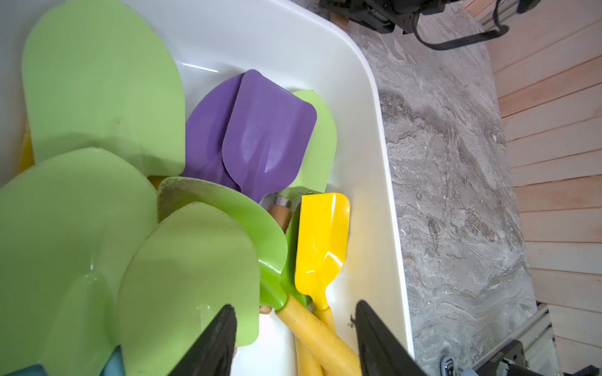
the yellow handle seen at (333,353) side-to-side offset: 0.028 m to the right
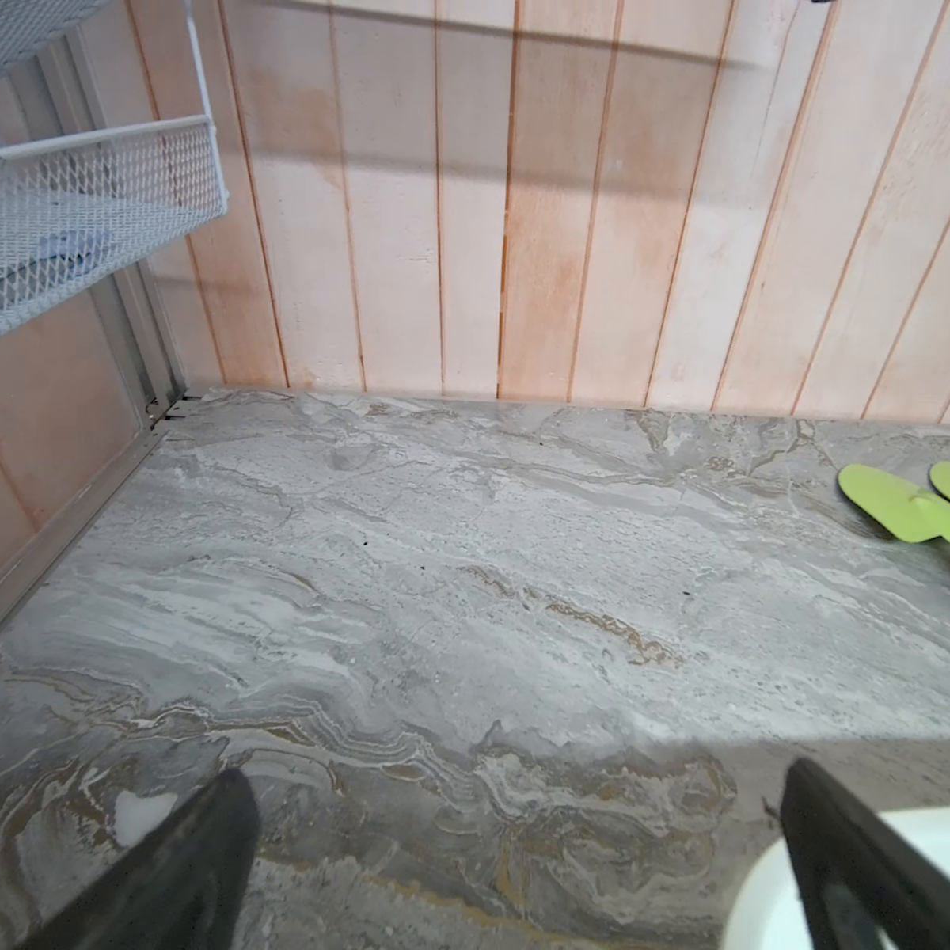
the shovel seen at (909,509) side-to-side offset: 0.245 m to the right
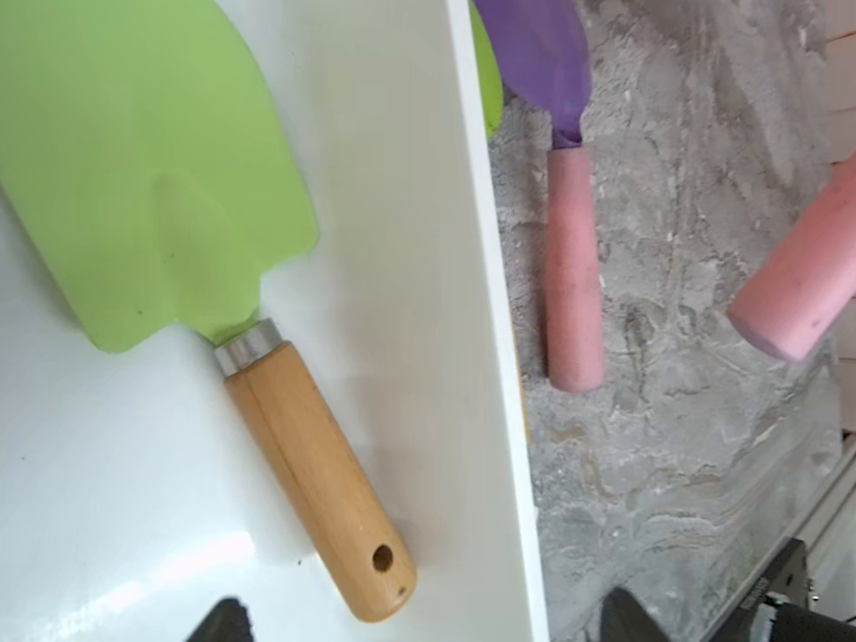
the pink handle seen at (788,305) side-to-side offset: 0.100 m to the right
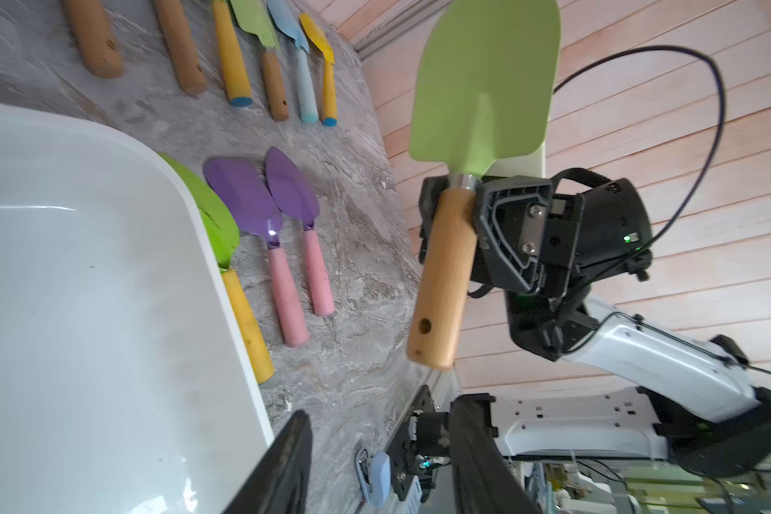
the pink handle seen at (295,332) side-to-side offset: 0.090 m to the left
